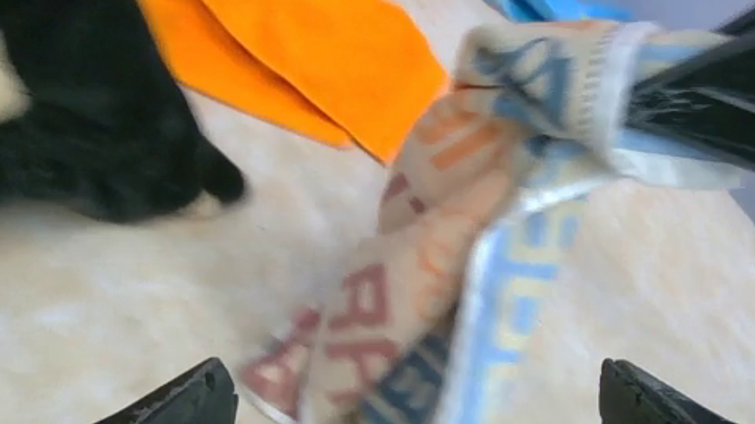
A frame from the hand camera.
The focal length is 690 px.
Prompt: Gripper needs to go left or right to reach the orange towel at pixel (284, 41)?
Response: left

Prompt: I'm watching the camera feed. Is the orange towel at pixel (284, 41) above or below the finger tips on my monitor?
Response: above

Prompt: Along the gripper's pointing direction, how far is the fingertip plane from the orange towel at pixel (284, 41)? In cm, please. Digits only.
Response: 37.8

